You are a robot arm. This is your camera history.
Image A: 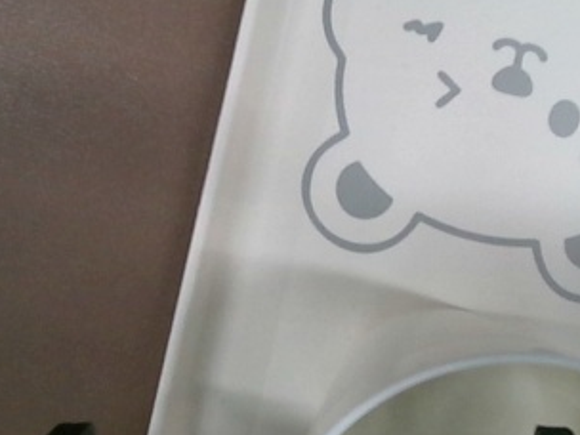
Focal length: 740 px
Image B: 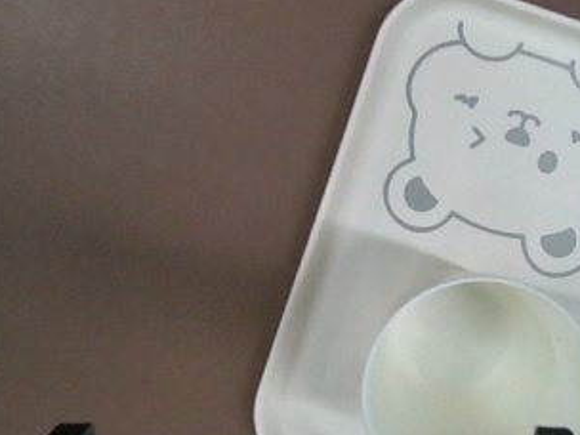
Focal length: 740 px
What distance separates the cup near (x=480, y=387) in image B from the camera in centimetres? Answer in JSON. {"result_cm": 31.5}
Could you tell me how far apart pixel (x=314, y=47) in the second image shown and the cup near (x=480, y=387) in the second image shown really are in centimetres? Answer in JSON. {"result_cm": 16.3}
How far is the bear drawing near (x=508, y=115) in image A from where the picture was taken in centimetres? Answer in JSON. {"result_cm": 18.7}
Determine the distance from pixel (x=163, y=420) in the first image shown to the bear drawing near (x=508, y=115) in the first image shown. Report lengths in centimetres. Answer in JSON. {"result_cm": 11.8}
